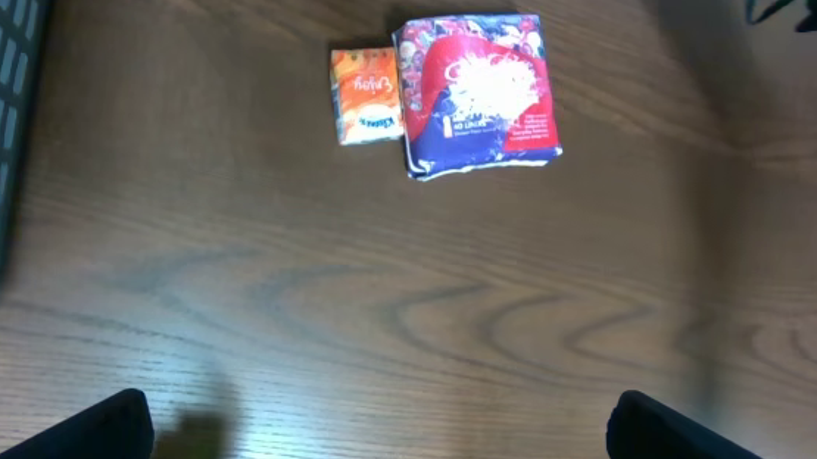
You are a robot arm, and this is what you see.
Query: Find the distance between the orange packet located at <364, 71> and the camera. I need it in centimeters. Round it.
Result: The depth is 39 cm.
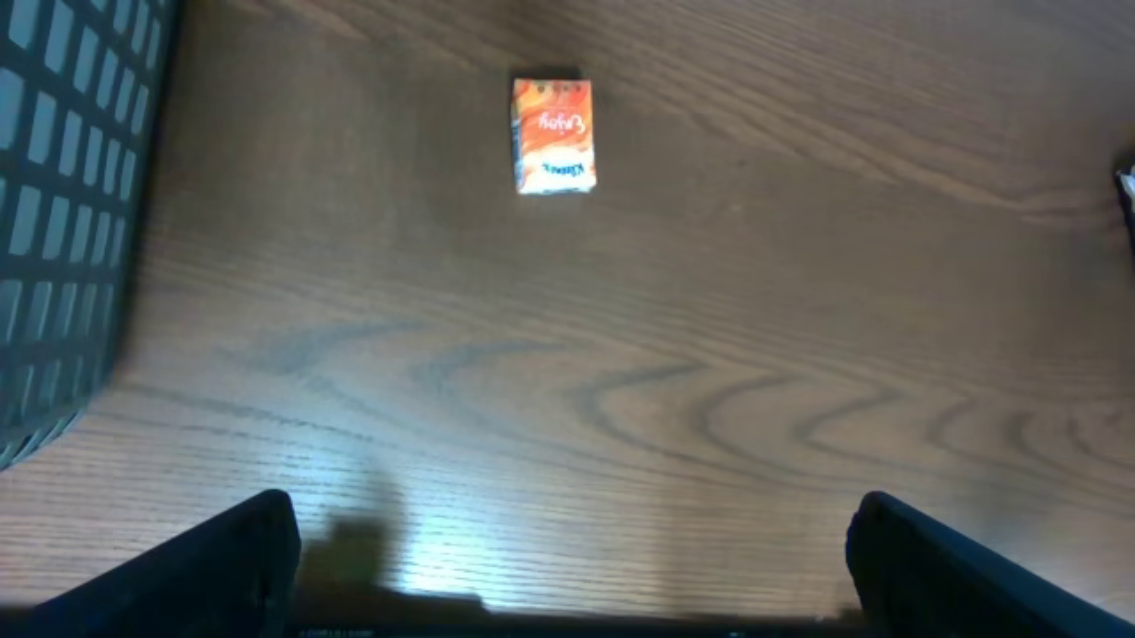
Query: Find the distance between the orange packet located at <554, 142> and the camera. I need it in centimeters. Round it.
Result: The depth is 39 cm.
